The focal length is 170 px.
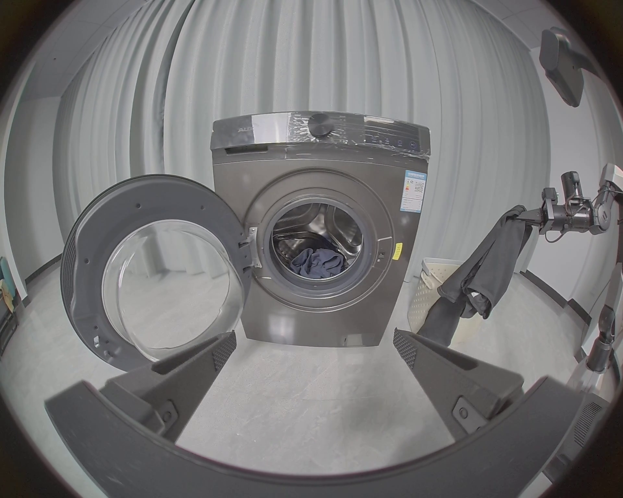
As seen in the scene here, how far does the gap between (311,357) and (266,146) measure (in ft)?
2.500

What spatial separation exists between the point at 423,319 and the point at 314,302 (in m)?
0.512

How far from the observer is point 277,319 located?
0.610 metres

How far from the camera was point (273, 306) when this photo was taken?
58.1 centimetres

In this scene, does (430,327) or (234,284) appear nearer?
(234,284)

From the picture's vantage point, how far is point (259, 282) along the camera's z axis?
0.549 meters

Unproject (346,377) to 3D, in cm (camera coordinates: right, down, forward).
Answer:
(13.6, 49.9, 54.1)

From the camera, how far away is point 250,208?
1.484ft

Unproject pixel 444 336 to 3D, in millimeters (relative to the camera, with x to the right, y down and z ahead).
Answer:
(516, 342, 498)

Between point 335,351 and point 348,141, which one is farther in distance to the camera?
point 335,351

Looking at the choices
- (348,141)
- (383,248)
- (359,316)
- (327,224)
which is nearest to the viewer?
(348,141)

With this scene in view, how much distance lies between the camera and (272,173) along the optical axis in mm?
403

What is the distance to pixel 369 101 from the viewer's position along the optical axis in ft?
2.238

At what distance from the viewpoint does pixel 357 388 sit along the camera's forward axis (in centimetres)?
49.7

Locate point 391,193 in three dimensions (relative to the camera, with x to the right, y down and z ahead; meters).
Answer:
(0.211, -0.143, 0.405)

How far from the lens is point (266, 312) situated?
59.6cm

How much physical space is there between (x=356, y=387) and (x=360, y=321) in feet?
0.839

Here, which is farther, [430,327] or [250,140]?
[430,327]

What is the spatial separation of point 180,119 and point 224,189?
879mm

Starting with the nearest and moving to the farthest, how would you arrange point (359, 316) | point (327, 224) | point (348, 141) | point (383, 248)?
point (348, 141)
point (383, 248)
point (359, 316)
point (327, 224)

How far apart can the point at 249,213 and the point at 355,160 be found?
31.7 cm

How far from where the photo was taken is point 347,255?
2.662ft

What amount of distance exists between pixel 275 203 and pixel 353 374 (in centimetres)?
67.8
